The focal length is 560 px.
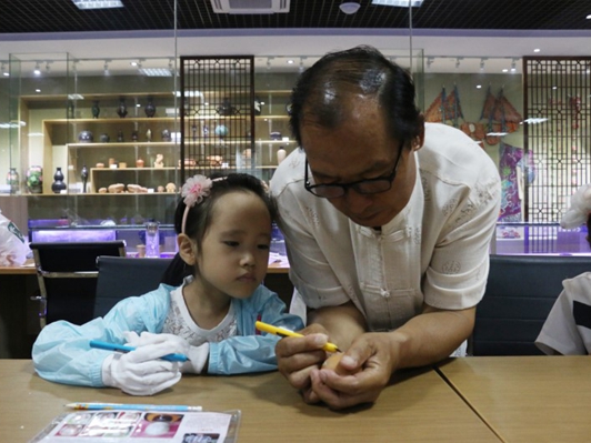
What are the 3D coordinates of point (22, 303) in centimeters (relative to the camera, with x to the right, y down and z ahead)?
(-209, 63, 420)

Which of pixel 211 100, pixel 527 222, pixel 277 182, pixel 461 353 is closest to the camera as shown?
pixel 277 182

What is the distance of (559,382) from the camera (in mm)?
1003

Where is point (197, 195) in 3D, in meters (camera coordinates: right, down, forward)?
(-0.25, -0.07, 1.41)

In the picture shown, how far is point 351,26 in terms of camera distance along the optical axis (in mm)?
6355

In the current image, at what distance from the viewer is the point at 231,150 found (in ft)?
21.9

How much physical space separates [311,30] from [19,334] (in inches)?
175

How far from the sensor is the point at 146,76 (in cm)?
686

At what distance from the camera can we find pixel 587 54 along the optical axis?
6.37 meters

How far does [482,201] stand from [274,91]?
5.68 metres

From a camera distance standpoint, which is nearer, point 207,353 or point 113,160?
point 207,353

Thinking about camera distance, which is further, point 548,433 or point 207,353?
point 207,353

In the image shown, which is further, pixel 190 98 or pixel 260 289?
pixel 190 98

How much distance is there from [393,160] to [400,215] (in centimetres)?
24

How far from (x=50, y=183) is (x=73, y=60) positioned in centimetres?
156

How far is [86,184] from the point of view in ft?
22.5

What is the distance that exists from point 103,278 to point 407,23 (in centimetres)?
541

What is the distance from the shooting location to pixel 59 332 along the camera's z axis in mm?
1061

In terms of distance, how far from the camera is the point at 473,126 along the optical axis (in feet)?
20.7

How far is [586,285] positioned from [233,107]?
5.52 metres

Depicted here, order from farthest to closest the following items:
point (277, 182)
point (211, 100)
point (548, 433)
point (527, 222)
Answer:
point (211, 100)
point (527, 222)
point (277, 182)
point (548, 433)

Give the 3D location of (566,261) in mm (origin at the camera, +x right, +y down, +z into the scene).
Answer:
(884, 131, 1840)

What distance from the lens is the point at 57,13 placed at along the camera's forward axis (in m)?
5.86
